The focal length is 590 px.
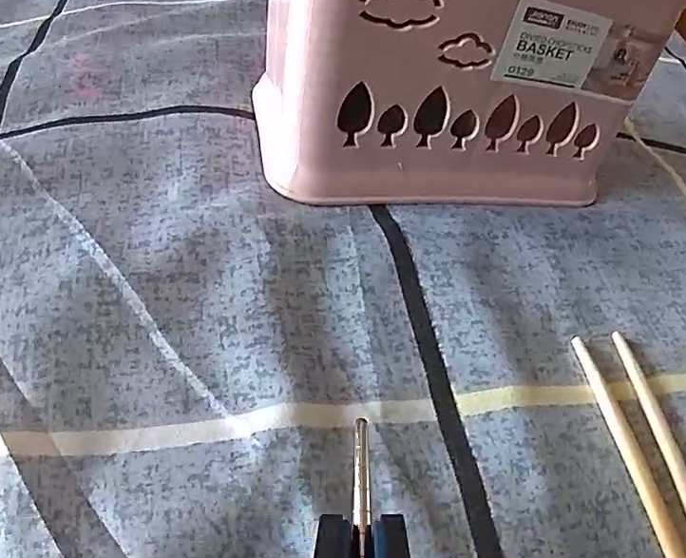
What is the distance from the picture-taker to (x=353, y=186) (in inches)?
8.58

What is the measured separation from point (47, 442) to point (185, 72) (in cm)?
19.5

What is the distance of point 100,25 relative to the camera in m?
0.31

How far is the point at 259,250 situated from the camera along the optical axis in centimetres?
19.0

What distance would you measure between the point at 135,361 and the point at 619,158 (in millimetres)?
248

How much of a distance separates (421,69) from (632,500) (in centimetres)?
15.2

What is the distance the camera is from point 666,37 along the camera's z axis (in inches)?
7.29

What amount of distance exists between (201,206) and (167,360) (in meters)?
0.07

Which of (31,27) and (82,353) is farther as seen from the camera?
(31,27)

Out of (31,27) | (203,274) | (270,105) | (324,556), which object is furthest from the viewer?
(31,27)

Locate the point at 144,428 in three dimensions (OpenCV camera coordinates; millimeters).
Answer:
(-53, 38, 144)

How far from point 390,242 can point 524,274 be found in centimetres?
4.9

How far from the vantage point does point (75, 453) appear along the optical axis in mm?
135

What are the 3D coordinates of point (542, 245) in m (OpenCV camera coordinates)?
(0.075, -0.014, 0.215)

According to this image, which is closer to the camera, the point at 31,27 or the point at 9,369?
the point at 9,369

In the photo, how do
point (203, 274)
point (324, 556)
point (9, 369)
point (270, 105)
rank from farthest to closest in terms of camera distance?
point (270, 105) → point (203, 274) → point (9, 369) → point (324, 556)

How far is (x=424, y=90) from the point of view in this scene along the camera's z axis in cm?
19.5

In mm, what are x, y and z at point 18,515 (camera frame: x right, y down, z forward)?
(-82, 55, 121)

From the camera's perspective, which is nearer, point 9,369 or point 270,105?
point 9,369

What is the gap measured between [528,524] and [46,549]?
124 millimetres

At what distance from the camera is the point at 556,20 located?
0.18 meters

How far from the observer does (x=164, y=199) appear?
0.20m

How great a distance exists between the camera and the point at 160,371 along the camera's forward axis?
0.16 meters
